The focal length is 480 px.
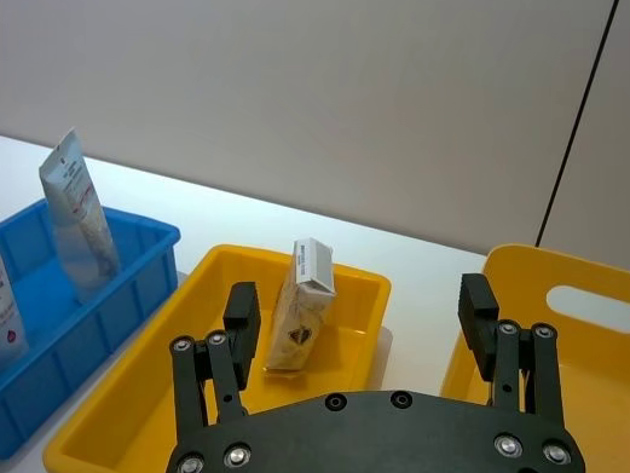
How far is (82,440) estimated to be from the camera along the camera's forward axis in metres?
0.32

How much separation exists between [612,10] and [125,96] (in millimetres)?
588

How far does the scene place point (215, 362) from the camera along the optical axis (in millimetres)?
151

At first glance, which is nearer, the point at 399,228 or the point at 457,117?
the point at 457,117

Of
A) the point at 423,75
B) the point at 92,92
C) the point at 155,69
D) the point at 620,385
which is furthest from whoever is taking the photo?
the point at 92,92

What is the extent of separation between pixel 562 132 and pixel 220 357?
45.8 centimetres

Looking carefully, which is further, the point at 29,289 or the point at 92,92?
the point at 92,92

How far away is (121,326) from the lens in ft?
1.47

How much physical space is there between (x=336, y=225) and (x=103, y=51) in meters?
0.39

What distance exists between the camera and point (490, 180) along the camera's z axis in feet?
1.77

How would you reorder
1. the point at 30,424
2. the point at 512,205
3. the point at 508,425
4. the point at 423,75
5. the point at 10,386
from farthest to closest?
the point at 512,205 → the point at 423,75 → the point at 30,424 → the point at 10,386 → the point at 508,425

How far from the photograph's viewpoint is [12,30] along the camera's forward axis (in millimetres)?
668

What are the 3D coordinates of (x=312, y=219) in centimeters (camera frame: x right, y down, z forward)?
(-0.3, -2.3, 63.4)

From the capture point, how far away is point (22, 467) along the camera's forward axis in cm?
36.1

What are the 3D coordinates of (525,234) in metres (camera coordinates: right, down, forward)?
(0.255, -0.003, 0.562)

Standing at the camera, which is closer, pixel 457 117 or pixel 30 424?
pixel 30 424

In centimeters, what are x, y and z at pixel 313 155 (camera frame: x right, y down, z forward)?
(-0.1, -10.4, 60.6)

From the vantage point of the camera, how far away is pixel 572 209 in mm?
522

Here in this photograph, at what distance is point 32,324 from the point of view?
468mm

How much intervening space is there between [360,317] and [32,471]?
286 millimetres

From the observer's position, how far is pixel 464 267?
1.867 ft

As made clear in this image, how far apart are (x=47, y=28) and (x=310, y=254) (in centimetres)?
52.7

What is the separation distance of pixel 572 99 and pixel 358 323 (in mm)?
310
